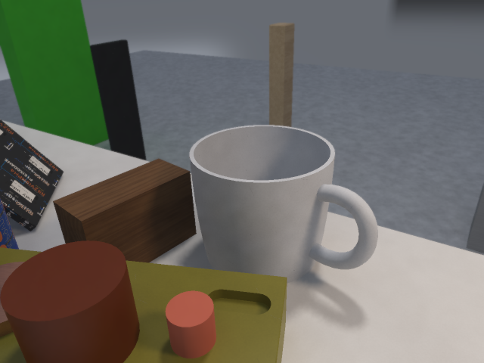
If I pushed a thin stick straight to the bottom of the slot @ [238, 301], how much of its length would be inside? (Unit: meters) Around 0.006 m.
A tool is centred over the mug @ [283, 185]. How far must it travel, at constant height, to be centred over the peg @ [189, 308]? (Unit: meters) Around 0.111 m.
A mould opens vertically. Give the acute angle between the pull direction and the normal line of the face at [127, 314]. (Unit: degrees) Around 90°.
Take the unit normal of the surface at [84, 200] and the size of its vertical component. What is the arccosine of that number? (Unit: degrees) Around 0°.
